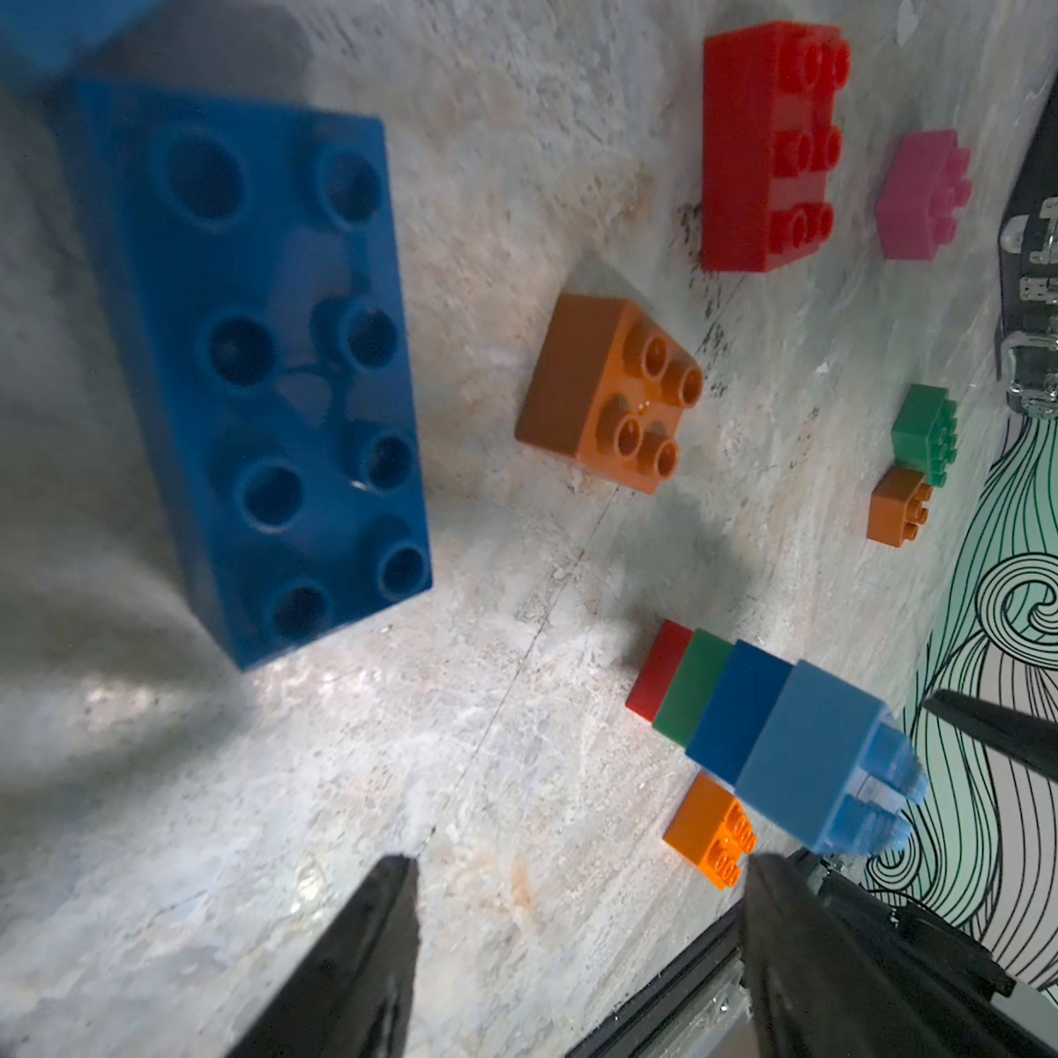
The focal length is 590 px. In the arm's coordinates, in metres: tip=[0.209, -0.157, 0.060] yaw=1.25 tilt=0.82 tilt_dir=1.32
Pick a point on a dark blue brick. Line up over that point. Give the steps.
Dark blue brick: at (234, 200)
Spot straight below the gripper: (394, 713)
Offset right in the image ≈ -0.021 m
Offset up in the image ≈ 0.090 m
Image right, in the arm's axes = (cos(yaw), sin(yaw)) = (cos(1.25), sin(1.25)) = (0.315, 0.949)
Image up, in the arm's axes = (-sin(yaw), cos(yaw)) = (-0.949, 0.315)
Move = offset right * image right + offset up * image up = -0.021 * (0.315, 0.949) + 0.090 * (-0.949, 0.315) = (-0.092, 0.008) m
Goal = tip + move = (0.209, -0.157) + (-0.092, 0.008) = (0.117, -0.149) m
Distance to move = sqrt((-0.092)^2 + 0.008^2) = 0.092 m
Lined up before the move (within 0.02 m)? 0.092 >= 0.02, so no
